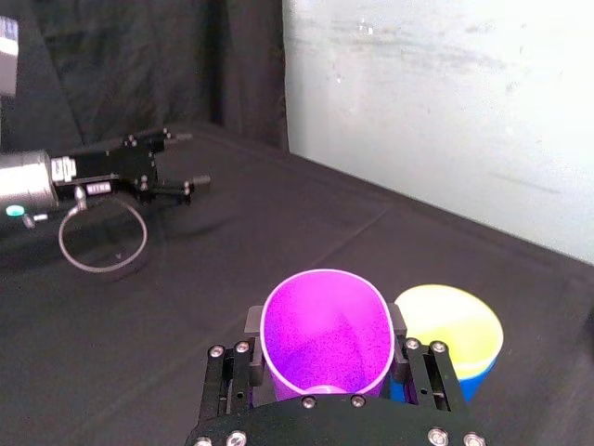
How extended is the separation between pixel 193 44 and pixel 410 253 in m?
0.680

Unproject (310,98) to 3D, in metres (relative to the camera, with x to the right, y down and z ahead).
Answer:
(0.026, -0.342, 0.961)

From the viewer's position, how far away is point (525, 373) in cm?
29.2

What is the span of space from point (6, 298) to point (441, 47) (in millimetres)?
755

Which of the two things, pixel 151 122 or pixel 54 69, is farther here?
pixel 151 122

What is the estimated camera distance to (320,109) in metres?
0.950

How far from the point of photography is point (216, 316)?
353mm

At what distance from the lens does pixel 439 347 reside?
0.507 ft

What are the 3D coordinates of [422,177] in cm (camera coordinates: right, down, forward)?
(27.0, -11.4, 80.6)

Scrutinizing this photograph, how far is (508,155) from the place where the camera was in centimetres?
65.7

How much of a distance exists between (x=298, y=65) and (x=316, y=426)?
965mm

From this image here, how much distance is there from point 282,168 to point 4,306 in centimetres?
41.8

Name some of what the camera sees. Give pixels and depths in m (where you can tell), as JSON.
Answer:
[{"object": "yellow-green plastic cup", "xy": [450, 324], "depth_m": 0.226}, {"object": "pink cup", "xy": [325, 324], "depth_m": 0.189}, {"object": "bright blue plastic cup", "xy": [464, 387]}]

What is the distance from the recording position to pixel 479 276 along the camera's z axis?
388 mm

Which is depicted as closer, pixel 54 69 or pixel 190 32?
pixel 54 69

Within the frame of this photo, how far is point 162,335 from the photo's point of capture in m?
0.334

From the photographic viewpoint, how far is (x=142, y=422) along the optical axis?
26.7 cm
